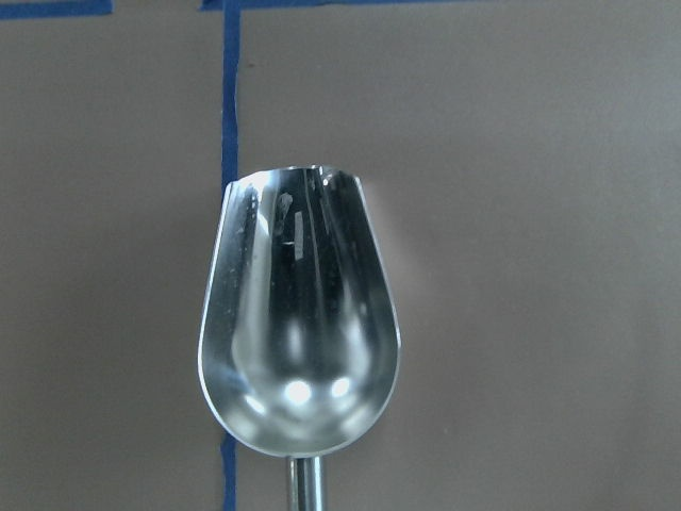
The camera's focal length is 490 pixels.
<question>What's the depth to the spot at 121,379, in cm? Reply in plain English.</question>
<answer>About 28.6 centimetres.</answer>
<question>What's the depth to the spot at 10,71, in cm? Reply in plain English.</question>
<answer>About 29.3 centimetres.</answer>
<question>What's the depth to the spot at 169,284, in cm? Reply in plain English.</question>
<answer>About 28.4 centimetres.</answer>
